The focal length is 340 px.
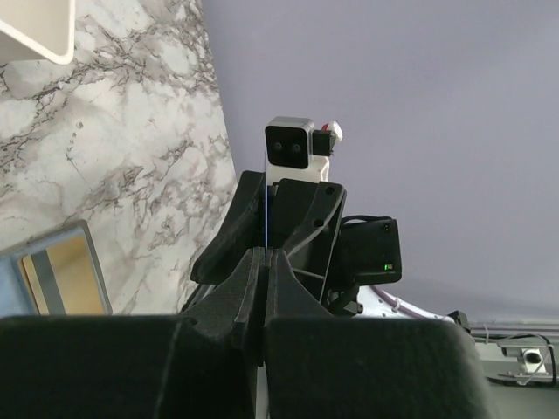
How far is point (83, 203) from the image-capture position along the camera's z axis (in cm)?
32.7

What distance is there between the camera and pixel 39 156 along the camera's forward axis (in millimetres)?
284

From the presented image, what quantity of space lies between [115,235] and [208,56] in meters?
0.400

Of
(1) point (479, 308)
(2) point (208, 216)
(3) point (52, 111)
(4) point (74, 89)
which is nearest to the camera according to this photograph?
(3) point (52, 111)

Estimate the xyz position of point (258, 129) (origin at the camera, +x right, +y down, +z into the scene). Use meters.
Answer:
(-0.048, -0.170, 0.693)

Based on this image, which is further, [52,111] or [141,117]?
[141,117]

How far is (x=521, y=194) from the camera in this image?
644mm

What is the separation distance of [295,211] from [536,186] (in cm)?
57.8

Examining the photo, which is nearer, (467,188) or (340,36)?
(340,36)

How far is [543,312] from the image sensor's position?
73.9 centimetres

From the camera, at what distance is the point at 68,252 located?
0.290 metres

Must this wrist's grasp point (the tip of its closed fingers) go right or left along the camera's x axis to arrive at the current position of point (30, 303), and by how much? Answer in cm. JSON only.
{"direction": "left", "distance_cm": 18.6}

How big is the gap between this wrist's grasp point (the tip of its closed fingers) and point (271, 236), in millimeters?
140

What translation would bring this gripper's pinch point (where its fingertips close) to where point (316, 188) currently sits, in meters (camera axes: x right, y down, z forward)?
(0.036, -0.041, 0.142)

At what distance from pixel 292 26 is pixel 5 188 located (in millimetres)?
520

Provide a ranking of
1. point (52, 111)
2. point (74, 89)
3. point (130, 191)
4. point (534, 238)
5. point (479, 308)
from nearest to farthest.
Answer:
point (52, 111) → point (74, 89) → point (130, 191) → point (534, 238) → point (479, 308)

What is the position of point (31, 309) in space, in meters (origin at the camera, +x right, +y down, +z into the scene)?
(-0.192, 0.073, 0.259)

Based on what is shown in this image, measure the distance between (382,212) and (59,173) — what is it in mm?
580

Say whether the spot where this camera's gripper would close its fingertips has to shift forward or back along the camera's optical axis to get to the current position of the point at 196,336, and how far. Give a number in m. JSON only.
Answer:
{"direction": "back", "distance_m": 0.108}

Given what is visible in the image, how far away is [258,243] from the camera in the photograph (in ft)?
0.949

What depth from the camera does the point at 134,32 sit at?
41.5cm

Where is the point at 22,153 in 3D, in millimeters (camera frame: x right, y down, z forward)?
(-207, -48, 269)

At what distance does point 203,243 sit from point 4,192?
1.079ft

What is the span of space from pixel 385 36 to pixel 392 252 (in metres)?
0.431

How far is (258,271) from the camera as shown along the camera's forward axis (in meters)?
0.115

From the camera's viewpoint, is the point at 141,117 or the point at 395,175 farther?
the point at 395,175

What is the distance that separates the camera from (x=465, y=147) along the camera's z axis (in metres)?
0.630
